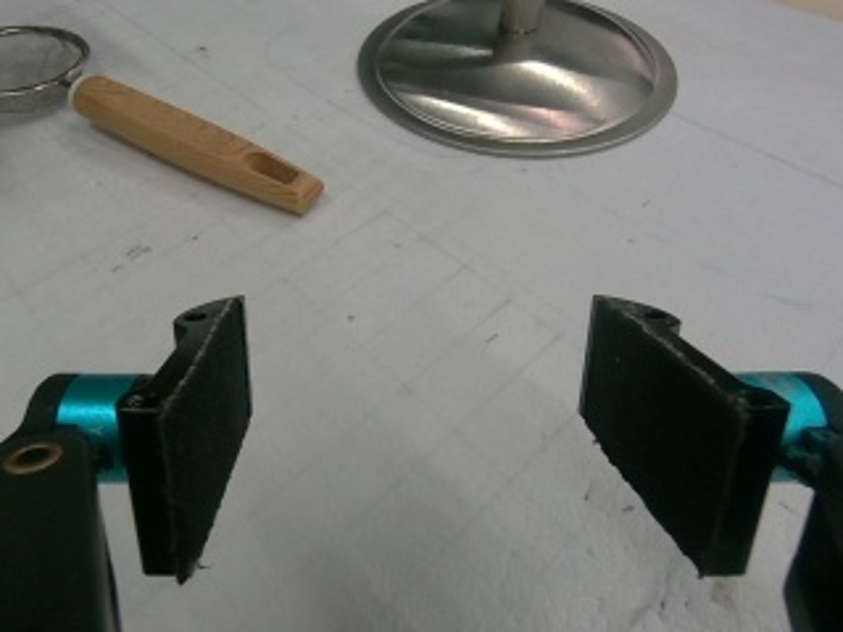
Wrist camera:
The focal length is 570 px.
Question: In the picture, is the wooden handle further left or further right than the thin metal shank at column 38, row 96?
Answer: right

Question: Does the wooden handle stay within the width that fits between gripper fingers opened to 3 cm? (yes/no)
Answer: yes

